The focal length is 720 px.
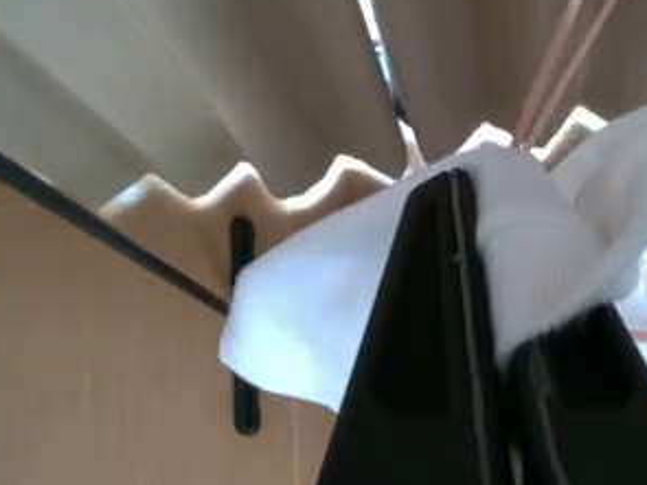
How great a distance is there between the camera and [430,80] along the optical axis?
1.00m

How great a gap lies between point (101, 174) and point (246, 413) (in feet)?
1.55

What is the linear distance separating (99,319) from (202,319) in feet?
0.65

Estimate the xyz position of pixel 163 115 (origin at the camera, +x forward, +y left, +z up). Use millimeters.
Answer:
(1088, 231, 189)

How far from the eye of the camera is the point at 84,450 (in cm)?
128.4

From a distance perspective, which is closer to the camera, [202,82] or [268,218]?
[202,82]

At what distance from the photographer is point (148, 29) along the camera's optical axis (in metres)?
0.90

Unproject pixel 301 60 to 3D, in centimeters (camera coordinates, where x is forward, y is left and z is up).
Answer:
(96.5, 2.6, 24.6)

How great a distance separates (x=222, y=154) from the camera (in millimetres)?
1251

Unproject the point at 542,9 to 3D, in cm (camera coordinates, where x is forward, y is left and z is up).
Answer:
(84.5, -27.2, 28.9)

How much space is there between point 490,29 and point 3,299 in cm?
104.8

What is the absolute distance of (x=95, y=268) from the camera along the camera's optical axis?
4.632 feet

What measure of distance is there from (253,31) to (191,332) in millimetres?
606

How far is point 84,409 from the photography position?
51.62 inches

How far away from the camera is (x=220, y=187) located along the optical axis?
4.646 ft

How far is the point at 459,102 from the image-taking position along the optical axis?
1.06 m

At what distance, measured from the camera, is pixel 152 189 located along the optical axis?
1.46 m

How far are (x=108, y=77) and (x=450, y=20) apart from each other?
458mm

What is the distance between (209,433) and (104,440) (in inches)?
7.35
